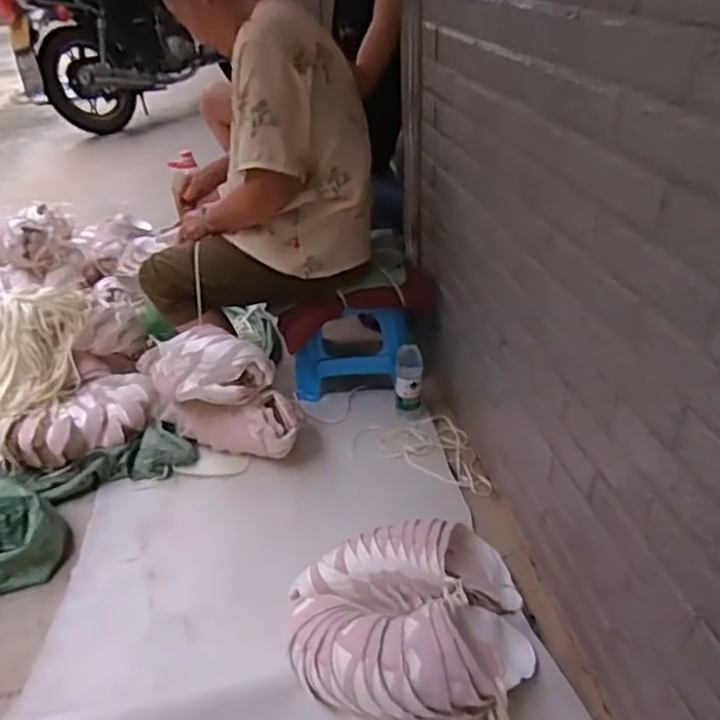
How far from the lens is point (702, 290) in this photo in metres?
0.586

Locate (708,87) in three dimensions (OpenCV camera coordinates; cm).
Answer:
(31.7, -24.3, 56.1)

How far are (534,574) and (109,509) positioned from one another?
2.964 feet

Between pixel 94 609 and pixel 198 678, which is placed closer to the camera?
pixel 198 678

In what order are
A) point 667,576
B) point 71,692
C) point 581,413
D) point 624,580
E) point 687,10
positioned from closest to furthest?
point 687,10, point 667,576, point 624,580, point 581,413, point 71,692

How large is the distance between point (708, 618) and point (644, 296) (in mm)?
366

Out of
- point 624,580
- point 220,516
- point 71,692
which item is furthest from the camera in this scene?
point 220,516

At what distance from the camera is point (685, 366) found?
62.1cm

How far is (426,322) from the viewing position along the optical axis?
178.9 centimetres

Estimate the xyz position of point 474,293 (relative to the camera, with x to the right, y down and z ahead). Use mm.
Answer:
(248, -134, 1316)

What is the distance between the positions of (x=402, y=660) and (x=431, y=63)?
48.60 inches

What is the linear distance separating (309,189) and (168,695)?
38.44 inches

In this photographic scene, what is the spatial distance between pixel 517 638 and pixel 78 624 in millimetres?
761

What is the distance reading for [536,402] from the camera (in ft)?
3.317

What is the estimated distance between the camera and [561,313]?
2.947 feet

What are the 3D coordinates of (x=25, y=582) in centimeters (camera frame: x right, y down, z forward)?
(-62.9, 43.1, 121.0)

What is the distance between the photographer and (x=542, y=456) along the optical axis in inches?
39.86

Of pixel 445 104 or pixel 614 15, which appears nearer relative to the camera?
pixel 614 15

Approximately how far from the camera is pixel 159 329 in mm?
1616

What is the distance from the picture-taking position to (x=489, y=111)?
110.2 centimetres

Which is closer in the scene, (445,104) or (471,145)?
(471,145)

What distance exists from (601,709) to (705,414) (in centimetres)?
57.1

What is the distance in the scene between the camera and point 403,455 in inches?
55.06
